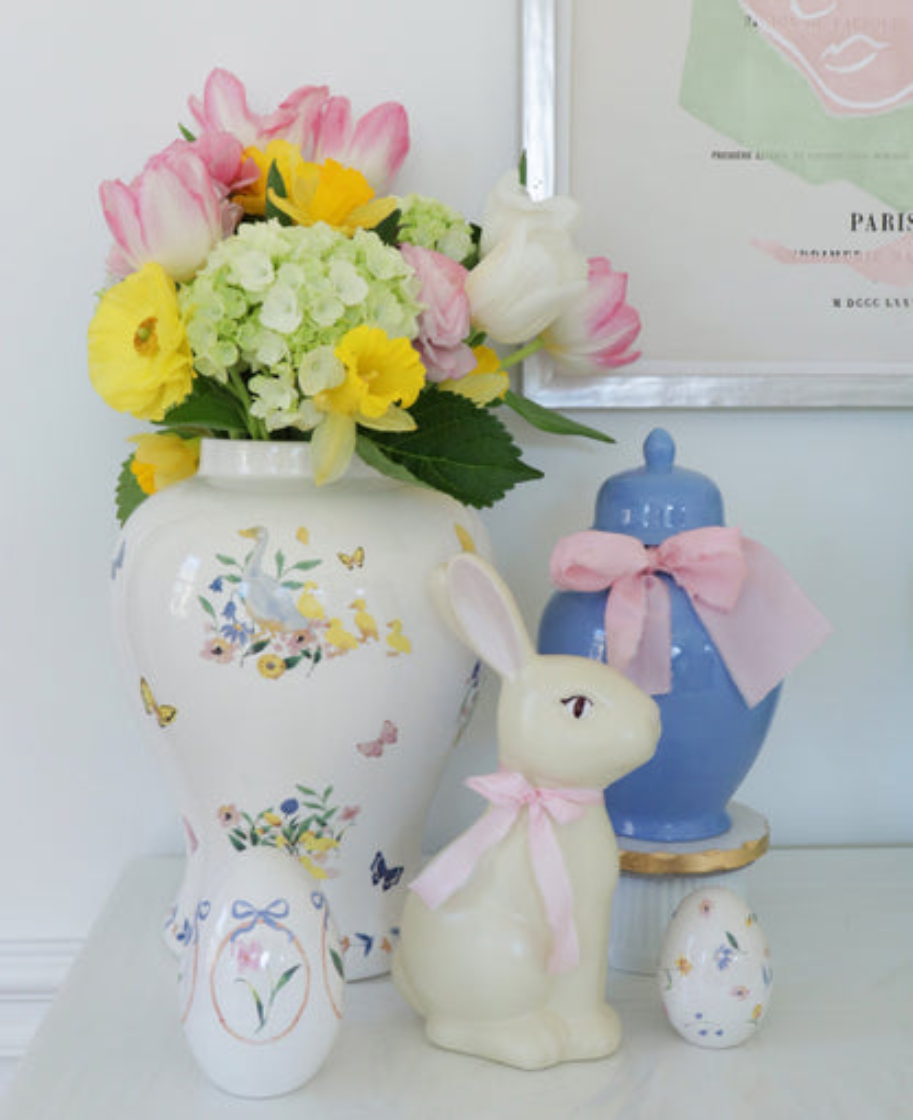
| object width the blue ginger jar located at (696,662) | 5.6 inches |
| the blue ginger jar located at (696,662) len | 9.6 inches |
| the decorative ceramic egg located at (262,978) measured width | 3.3 inches |
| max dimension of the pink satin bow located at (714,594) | 6.6 inches |
